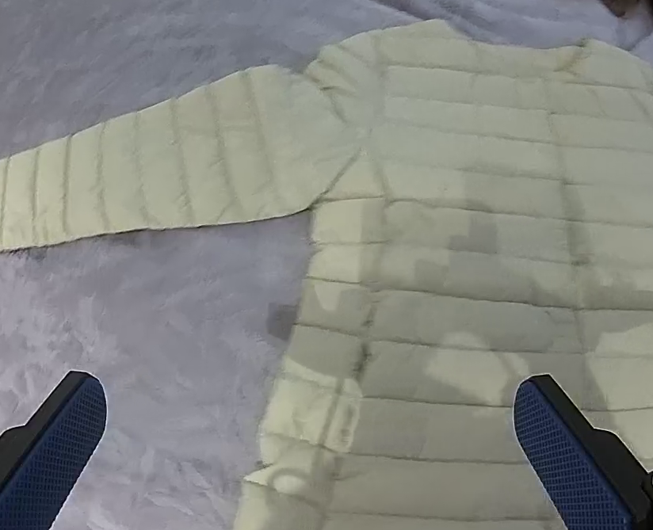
Is the surface at x=139, y=87 more remote from the camera than the surface at x=391, y=155? Yes or no?
Answer: yes
The surface at x=53, y=348 and the surface at x=548, y=51: which of them is farther from the lens?
Answer: the surface at x=548, y=51
Is the distance from the camera to the surface at x=383, y=171 greater than the distance to the surface at x=517, y=43? Yes or no?
Answer: no
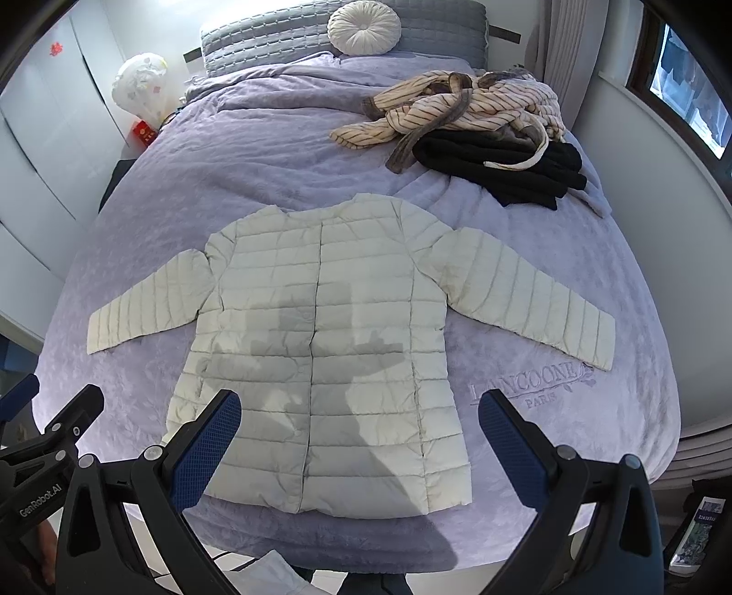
Is the surface at x=517, y=185 more remote from the camera than the surface at x=487, y=373? Yes or no?
Answer: yes
The surface at x=474, y=236 and the surface at x=395, y=440: which of them is farther from the lens?
Answer: the surface at x=474, y=236
Is the distance from the camera to the surface at x=261, y=233 greater than the distance to the surface at x=347, y=402? Yes or no?
Answer: yes
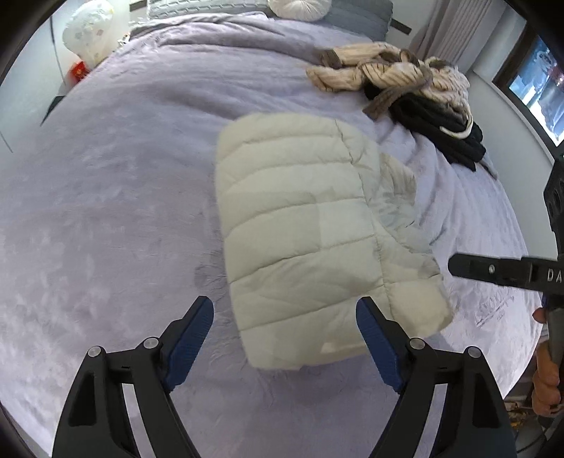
Is the surface at x=385, y=359 more remote from the camera than the surface at x=305, y=213? Yes or no?
Answer: no
The surface at x=354, y=156 and the surface at x=435, y=244: which of them is farther from the lens?
Answer: the surface at x=435, y=244
Is the distance from the camera to the surface at x=152, y=331 greater than the distance to the surface at x=373, y=63? Yes or no?
Answer: no
